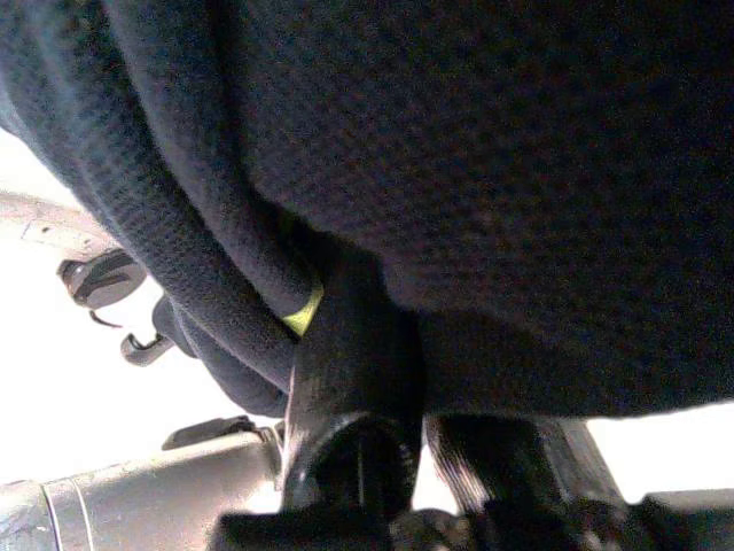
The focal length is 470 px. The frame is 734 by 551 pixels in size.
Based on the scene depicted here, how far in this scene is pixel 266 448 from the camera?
31.0 centimetres

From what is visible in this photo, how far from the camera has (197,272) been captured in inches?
2.72

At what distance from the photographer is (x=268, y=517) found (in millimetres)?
60

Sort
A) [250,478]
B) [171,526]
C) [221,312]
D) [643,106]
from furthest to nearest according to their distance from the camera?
1. [250,478]
2. [171,526]
3. [221,312]
4. [643,106]

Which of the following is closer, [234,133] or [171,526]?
[234,133]

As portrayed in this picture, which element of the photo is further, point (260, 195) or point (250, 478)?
point (250, 478)

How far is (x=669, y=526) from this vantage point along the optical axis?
0.064 meters

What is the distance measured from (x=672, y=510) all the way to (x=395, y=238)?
0.183ft

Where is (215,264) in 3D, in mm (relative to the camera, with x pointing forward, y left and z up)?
(70, 23, 1)

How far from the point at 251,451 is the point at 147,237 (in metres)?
0.271

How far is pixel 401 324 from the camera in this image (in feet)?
0.200

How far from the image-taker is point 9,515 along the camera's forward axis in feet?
0.665

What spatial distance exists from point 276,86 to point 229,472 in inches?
11.26

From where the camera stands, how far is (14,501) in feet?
0.681

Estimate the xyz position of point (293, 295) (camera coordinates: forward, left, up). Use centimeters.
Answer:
(7.4, 1.2, -0.4)

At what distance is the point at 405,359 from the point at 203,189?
0.033 m

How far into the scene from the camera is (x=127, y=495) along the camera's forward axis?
233mm

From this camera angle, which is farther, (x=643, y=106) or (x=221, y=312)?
(x=221, y=312)

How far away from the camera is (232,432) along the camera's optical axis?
1.068 ft

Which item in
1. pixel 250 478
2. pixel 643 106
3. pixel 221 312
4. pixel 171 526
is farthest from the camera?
pixel 250 478

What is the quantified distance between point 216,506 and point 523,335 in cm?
27.1

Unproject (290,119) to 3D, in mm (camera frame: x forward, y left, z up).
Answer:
(51, 9, 17)

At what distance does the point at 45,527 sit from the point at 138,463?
0.048m
